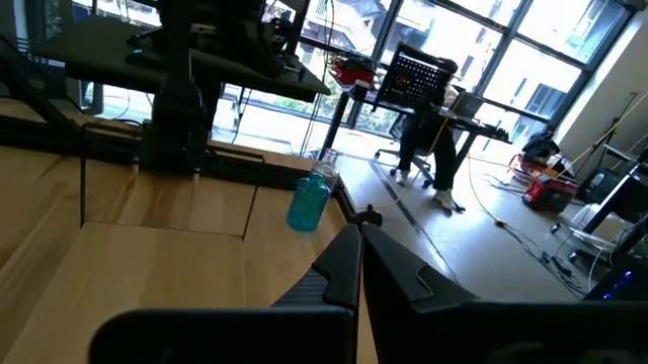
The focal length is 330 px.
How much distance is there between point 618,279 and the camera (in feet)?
7.568

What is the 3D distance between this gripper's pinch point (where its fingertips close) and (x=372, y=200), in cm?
271.2

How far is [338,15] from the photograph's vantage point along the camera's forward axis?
3378 mm

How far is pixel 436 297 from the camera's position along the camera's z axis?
60 millimetres

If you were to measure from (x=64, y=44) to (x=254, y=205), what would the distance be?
0.736 m

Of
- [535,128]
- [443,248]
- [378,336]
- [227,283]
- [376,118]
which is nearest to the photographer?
[378,336]

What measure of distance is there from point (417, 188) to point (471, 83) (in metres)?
1.840

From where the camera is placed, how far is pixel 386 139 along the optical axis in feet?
13.273

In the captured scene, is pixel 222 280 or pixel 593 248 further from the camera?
pixel 593 248

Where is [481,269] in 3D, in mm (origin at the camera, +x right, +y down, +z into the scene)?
(1118, 641, 2416)

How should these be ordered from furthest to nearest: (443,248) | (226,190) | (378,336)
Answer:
(443,248), (226,190), (378,336)

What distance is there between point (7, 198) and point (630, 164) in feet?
13.654

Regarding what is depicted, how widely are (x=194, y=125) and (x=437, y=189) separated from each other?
10.362 feet

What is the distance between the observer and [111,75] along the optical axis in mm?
873

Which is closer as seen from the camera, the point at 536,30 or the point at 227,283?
the point at 227,283

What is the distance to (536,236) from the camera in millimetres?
3275

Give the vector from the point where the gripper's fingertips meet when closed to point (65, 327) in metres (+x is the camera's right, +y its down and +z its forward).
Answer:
(-0.255, 0.115, 0.192)

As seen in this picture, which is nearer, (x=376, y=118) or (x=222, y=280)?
(x=222, y=280)

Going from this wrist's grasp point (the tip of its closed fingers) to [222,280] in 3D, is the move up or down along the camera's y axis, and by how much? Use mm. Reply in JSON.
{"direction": "down", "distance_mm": 103}

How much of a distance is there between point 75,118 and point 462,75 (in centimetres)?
432.7

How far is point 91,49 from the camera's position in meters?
0.917

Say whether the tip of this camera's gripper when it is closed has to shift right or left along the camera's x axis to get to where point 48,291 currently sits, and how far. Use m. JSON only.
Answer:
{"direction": "left", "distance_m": 0.290}

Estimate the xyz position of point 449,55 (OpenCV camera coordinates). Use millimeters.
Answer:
(1448, -1549, 3978)

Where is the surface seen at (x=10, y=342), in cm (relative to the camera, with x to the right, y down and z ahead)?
(-30.8, 15.4, 31.6)

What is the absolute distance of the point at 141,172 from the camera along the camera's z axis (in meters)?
0.618

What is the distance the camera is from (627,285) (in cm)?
223.5

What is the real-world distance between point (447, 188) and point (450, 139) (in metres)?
0.561
